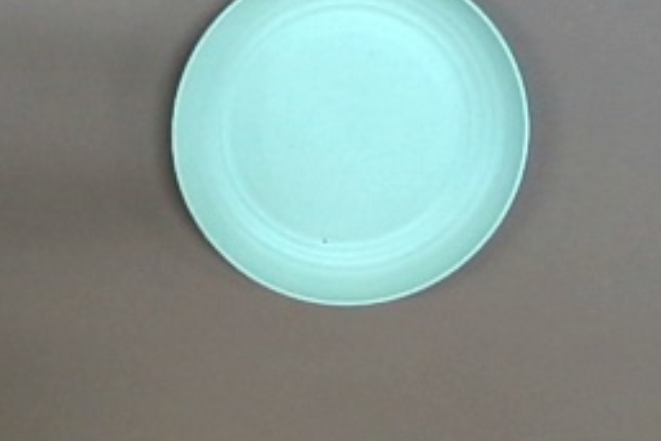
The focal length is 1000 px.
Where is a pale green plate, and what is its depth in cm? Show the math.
Position in the image: (354, 101)
Opposite edges: (225, 256), (475, 6)
Size in pixels = √((475 − 225)² + (256 − 6)²) = 354 px
Real size ≈ 22.7 cm
Depth = focal length × real size / size in pixels = 1000 × 22.7 / 354 = 64.1 cm
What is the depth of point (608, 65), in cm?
64.4
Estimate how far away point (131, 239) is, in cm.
67.0
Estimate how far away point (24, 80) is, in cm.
64.5
